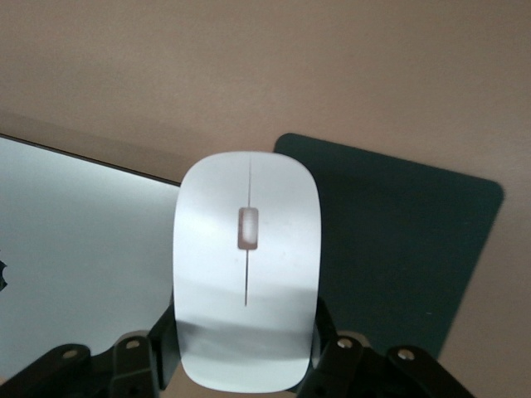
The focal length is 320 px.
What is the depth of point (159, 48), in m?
0.22
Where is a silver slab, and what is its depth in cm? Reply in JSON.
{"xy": [75, 249], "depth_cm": 25.0}
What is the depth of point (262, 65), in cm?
22.0
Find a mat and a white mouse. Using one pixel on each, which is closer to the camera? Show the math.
Mat: pixel (398, 240), depth ≈ 23.4 cm
White mouse: pixel (247, 265), depth ≈ 12.8 cm
Compare the depths: 12.8 < 23.4
Closer to the camera: white mouse
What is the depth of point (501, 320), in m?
0.24
